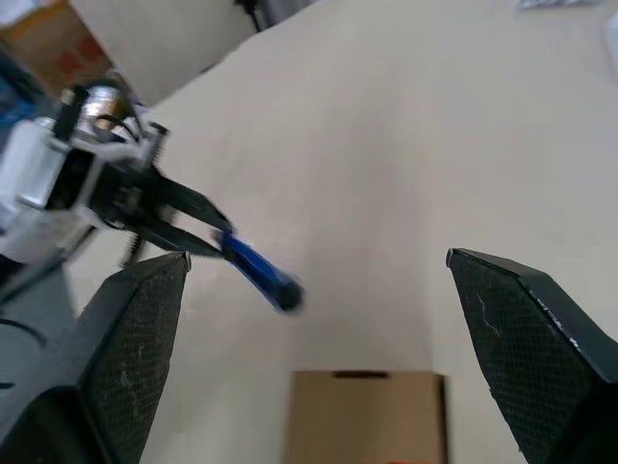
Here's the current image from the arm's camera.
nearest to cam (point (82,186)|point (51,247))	Point (82,186).
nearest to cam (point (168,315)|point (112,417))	Point (112,417).
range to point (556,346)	6.2 centimeters.
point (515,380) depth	7.3 centimeters.
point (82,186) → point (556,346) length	23.8 centimeters.
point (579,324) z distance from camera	6.3 centimeters.
